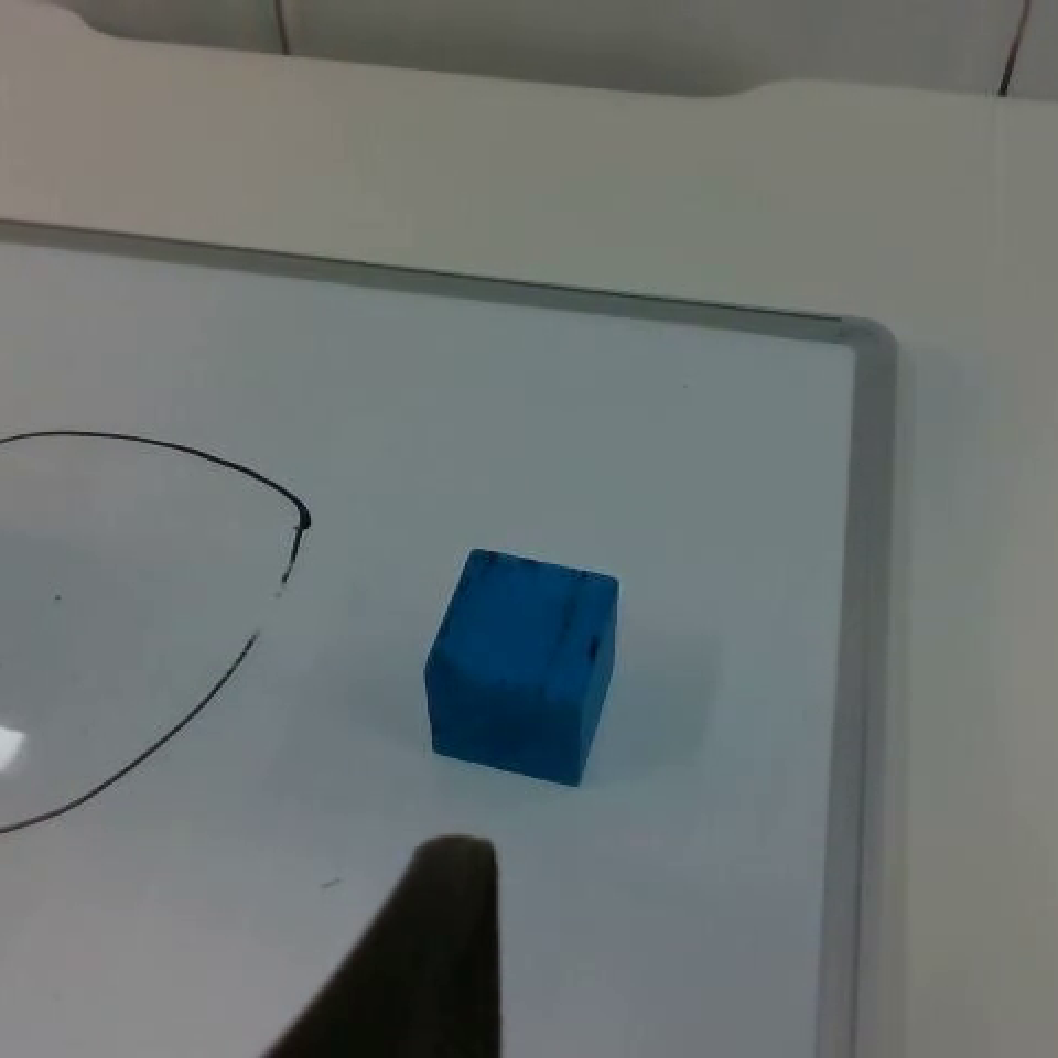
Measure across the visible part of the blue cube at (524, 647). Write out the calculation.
Actual span ≈ 6.7 cm
Edges: (494, 768), (546, 563)
Span in pixels = sqrt((546 - 494)^2 + (768 - 563)^2) = 211 px
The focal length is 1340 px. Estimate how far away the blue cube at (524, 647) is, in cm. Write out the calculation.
Distance = focal length * actual span / span in pixels = 1340 * 6.7 / 211 = 42.5 cm
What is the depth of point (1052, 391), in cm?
54.0
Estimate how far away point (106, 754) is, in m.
0.433
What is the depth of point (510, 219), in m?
0.615
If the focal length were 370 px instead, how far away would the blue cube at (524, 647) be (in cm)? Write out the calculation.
Distance = focal length * actual span / span in pixels = 370 * 6.7 / 211 = 11.7 cm
